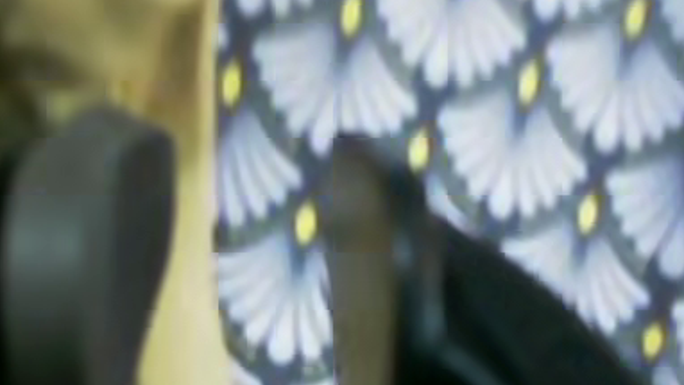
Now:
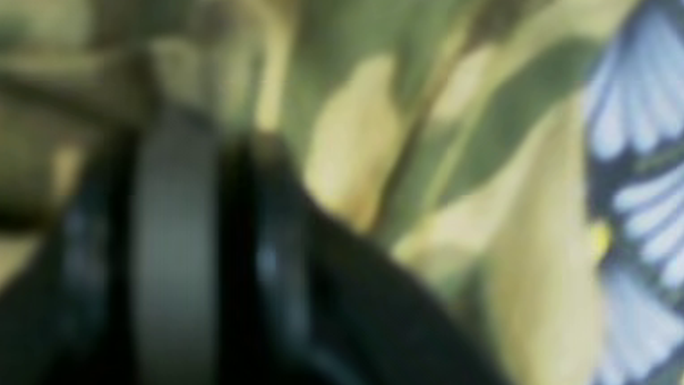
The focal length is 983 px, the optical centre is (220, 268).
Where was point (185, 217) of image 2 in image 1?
moved
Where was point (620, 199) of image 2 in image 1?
out of view
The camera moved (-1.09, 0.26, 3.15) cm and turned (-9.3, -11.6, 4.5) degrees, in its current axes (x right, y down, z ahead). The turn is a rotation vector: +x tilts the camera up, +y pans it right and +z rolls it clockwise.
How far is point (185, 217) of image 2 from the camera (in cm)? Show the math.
In image 1: it moved, so can't triangulate
Depth by eye: about 9.2 cm
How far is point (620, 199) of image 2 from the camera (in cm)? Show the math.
In image 1: out of view, so can't triangulate
Depth by eye: about 14.9 cm
